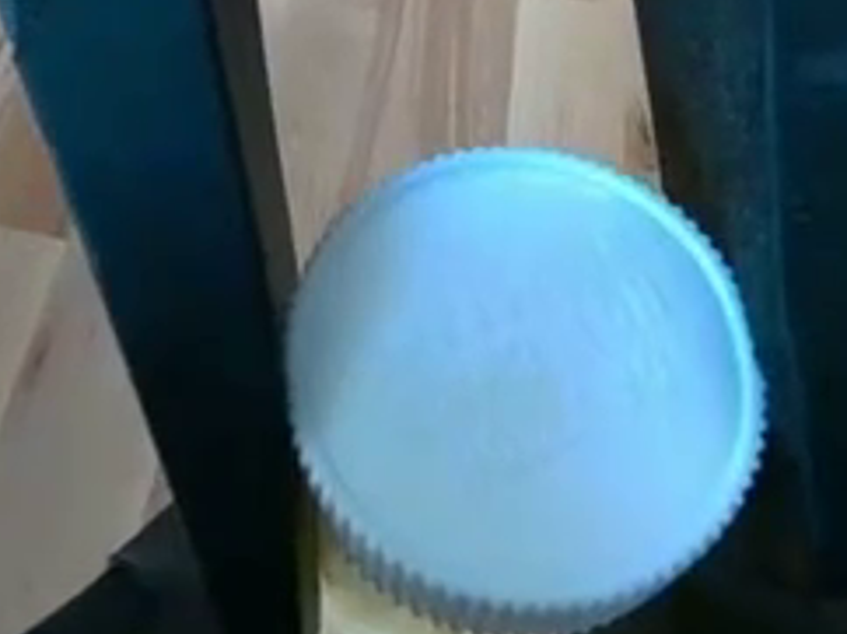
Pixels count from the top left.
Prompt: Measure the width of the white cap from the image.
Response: 2.8 centimetres.

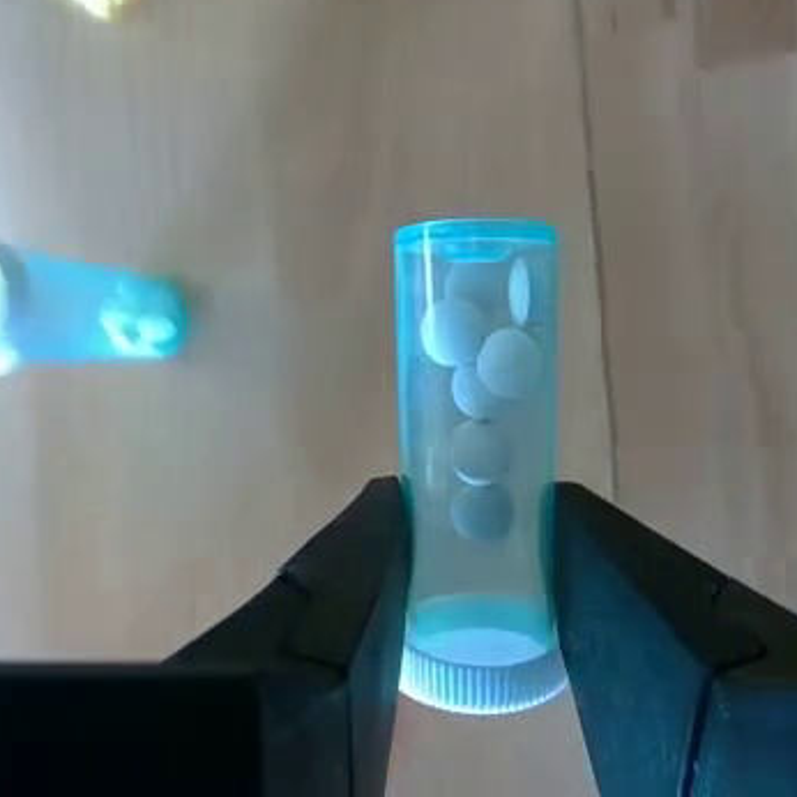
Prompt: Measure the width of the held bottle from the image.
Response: 2.0 centimetres.

